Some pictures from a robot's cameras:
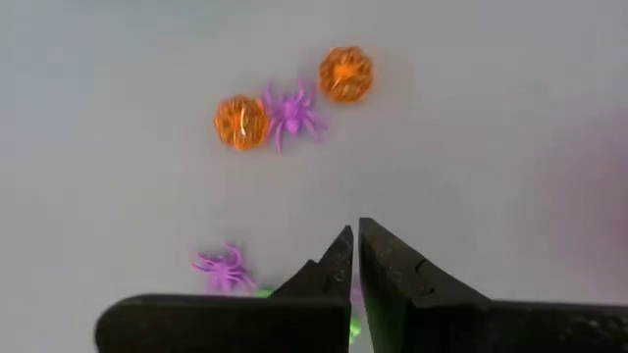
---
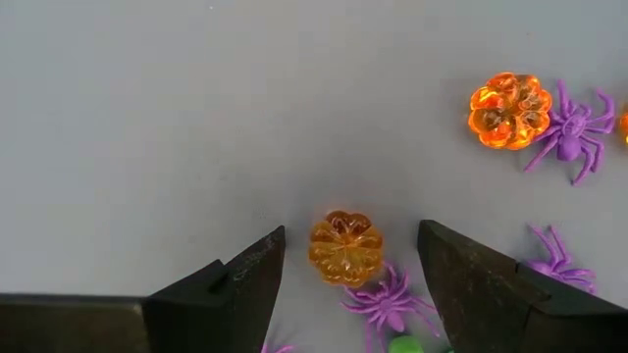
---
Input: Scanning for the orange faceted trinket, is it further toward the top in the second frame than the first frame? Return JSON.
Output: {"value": "no"}
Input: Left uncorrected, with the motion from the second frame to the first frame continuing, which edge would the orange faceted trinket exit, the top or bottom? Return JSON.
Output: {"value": "top"}
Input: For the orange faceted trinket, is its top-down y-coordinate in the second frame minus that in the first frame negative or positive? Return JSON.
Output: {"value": "positive"}
